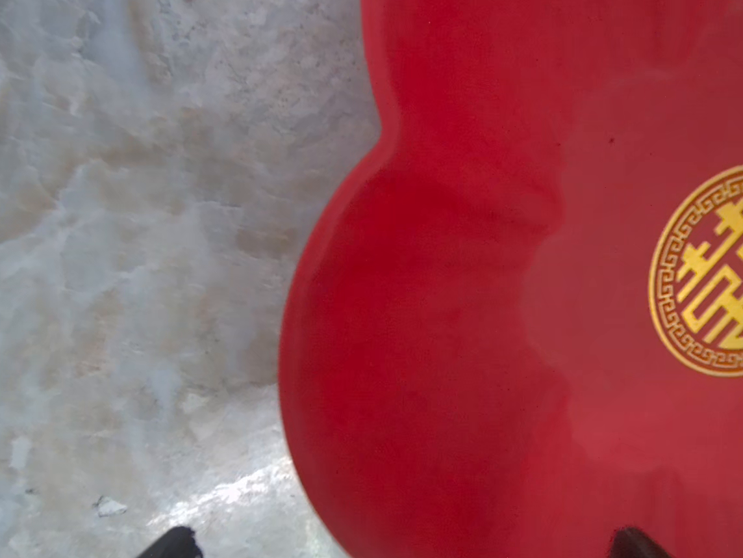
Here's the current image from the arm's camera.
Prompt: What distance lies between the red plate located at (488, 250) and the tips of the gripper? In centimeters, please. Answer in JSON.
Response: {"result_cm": 7.2}

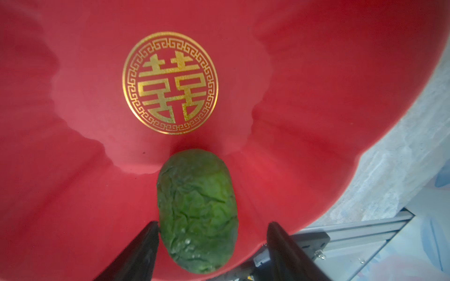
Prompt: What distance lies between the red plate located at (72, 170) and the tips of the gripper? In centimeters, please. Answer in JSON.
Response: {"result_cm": 10.2}

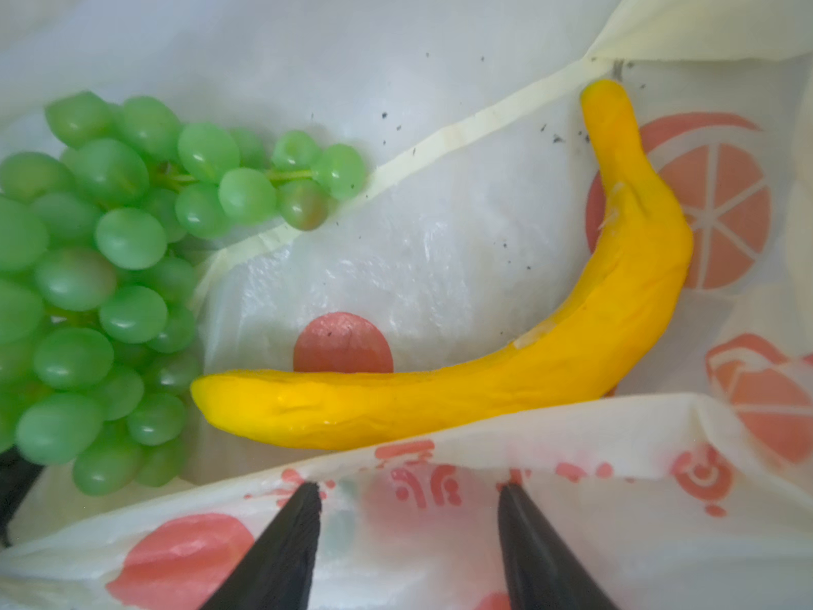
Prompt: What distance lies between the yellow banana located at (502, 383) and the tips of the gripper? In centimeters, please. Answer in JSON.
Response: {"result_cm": 4.2}

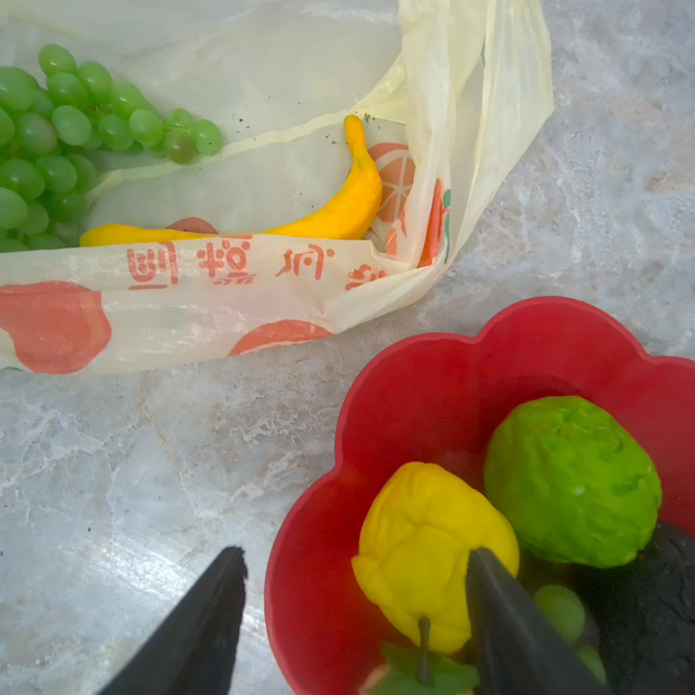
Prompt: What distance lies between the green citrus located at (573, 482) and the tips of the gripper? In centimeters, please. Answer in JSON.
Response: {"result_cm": 10.7}

